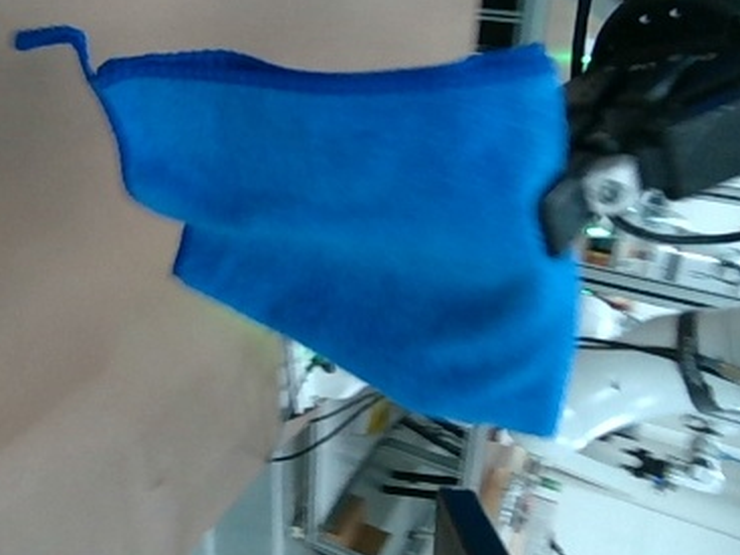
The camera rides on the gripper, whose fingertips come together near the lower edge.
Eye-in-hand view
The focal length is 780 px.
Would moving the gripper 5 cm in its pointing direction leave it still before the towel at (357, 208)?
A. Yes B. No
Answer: A
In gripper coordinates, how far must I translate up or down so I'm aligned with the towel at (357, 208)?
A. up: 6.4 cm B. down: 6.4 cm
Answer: A
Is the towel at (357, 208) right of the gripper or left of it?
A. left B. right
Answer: B
